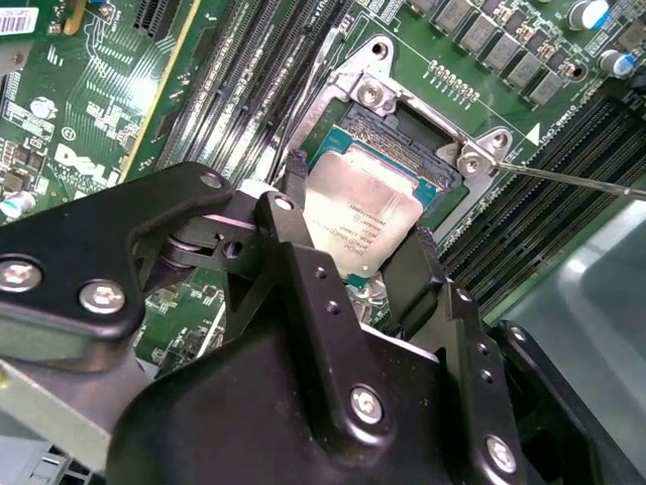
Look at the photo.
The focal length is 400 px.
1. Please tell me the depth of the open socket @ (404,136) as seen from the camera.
~147 millimeters
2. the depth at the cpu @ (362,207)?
~143 millimeters
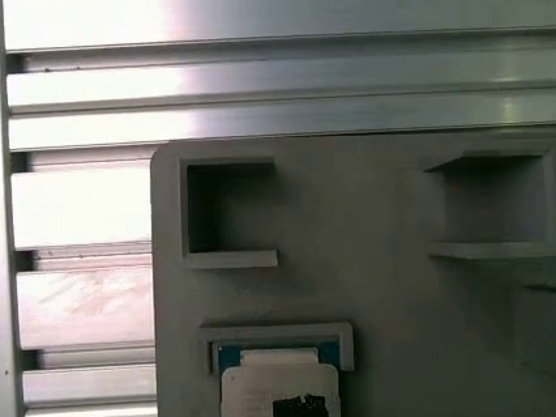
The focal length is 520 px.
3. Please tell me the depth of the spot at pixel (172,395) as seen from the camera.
~199 millimeters
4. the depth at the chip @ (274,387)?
~183 millimeters
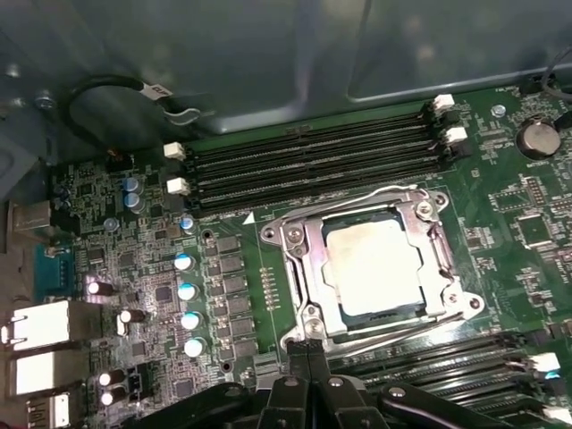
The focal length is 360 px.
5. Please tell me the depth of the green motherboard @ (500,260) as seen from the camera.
~183 millimeters
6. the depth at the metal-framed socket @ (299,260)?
~178 millimeters
